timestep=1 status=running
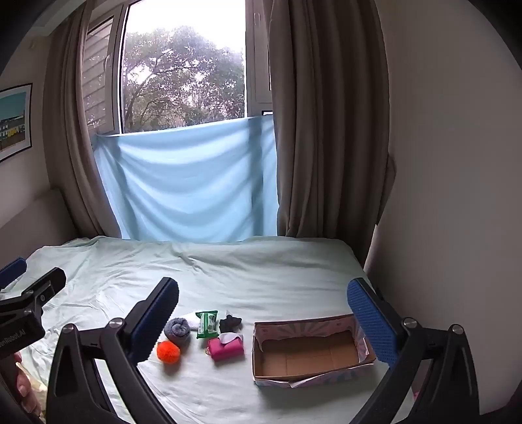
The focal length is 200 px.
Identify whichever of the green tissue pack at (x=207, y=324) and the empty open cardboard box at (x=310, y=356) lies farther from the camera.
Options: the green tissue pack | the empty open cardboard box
the green tissue pack

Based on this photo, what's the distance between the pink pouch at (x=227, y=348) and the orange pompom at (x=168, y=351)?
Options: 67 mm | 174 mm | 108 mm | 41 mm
174 mm

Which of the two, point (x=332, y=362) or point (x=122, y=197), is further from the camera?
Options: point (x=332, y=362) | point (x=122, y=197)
point (x=122, y=197)

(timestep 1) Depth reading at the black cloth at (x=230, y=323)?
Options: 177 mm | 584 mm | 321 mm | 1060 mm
584 mm

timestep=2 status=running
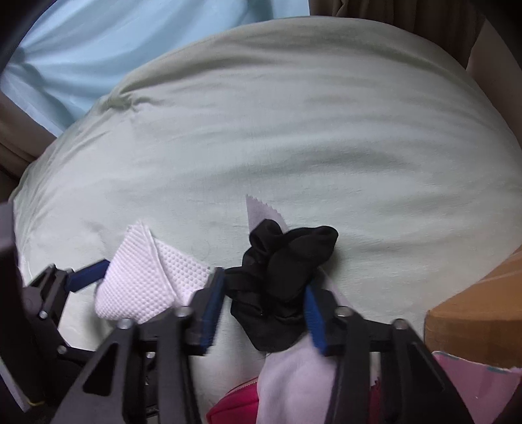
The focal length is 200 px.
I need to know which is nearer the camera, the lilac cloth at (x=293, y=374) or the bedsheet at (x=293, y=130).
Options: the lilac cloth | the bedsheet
the lilac cloth

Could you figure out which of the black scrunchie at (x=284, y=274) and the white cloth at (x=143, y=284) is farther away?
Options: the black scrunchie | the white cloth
the white cloth

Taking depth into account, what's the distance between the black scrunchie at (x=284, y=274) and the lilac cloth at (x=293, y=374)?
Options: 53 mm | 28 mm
53 mm

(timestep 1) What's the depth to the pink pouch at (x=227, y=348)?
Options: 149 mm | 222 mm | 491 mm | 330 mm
491 mm

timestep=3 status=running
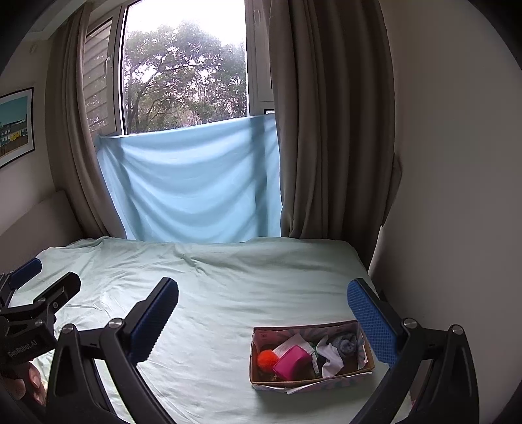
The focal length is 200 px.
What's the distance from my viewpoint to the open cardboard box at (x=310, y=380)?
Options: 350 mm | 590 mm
350 mm

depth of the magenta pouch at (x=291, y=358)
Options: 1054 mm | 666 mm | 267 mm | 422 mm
422 mm

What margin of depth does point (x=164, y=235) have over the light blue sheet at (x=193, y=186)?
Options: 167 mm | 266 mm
167 mm

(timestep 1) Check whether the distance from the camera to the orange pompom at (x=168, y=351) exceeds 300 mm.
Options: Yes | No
Yes

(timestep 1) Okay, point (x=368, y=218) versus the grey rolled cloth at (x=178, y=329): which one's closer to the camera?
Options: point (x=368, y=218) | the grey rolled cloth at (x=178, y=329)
the grey rolled cloth at (x=178, y=329)

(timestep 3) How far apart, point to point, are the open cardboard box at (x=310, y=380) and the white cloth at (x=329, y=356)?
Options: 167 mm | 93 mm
93 mm

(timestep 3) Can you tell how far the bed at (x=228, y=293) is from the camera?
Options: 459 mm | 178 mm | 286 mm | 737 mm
737 mm

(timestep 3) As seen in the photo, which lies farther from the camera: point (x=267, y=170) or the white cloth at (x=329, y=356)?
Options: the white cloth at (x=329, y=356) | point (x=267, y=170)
point (x=267, y=170)

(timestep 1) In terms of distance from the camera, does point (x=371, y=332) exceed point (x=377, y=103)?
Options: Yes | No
No

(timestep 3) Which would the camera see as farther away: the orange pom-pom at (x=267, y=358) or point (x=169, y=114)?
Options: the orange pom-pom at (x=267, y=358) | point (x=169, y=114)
point (x=169, y=114)

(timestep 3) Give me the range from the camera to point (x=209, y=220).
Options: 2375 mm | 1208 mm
1208 mm

